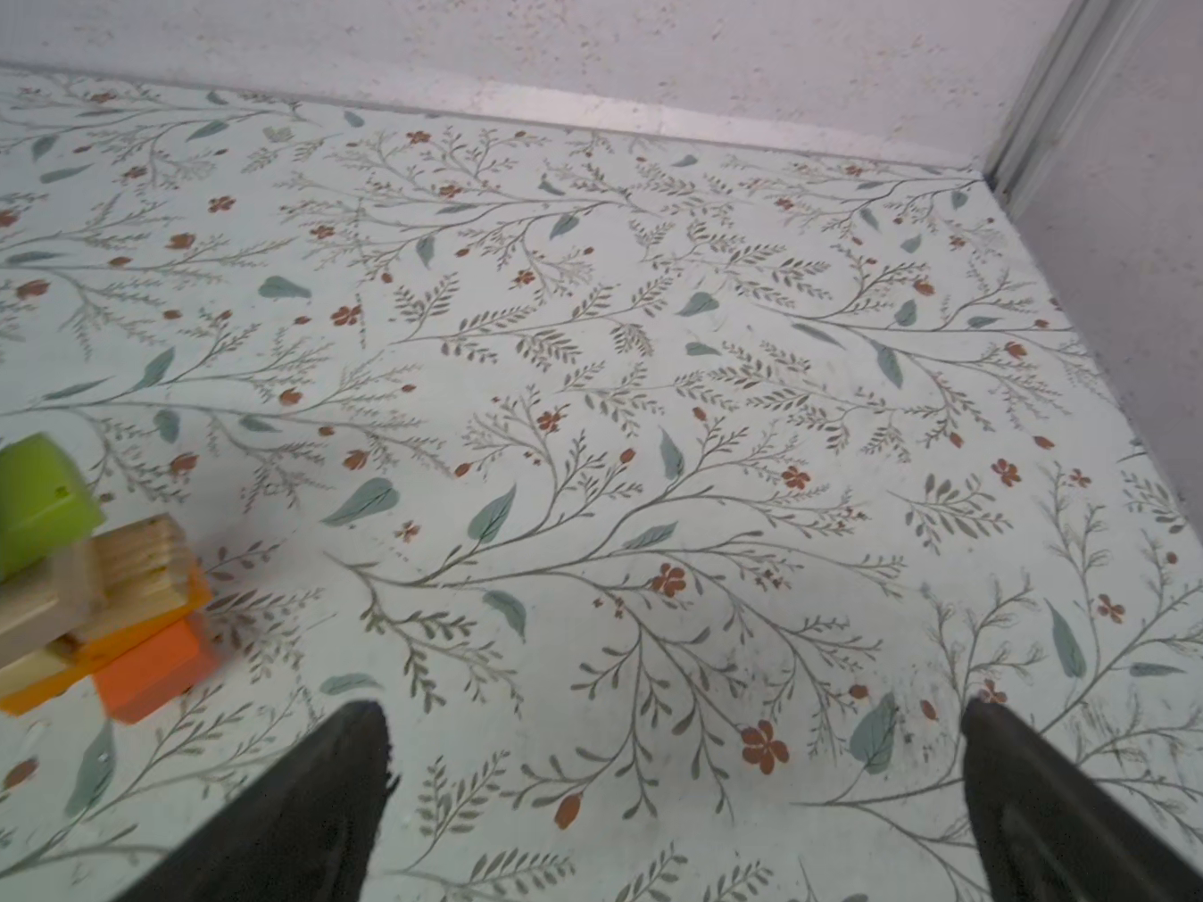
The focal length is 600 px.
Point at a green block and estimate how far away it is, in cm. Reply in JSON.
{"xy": [43, 496], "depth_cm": 16.6}
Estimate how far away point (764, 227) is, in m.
0.466
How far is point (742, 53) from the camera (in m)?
0.528
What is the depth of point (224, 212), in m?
0.400
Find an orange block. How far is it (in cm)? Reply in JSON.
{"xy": [150, 672], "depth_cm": 20.7}
